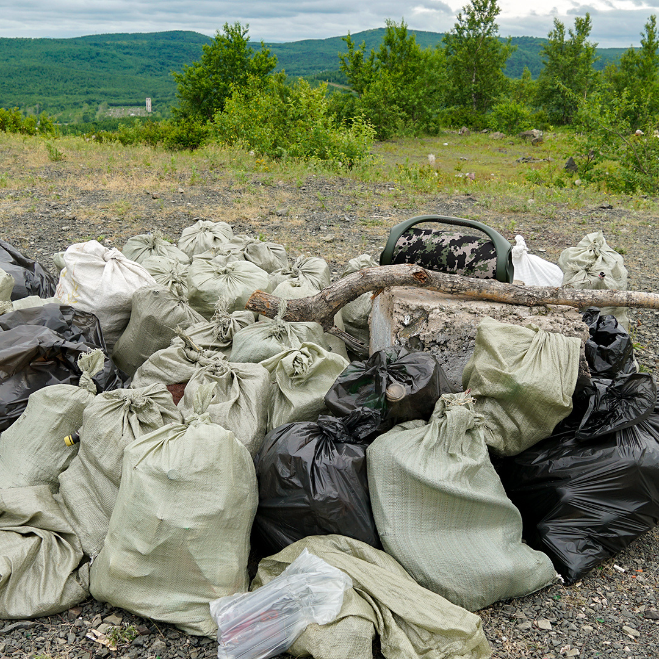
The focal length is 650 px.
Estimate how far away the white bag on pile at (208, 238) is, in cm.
434.8
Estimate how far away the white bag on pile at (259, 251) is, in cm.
415.6
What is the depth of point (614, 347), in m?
2.561
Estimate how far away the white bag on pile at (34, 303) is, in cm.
307.2
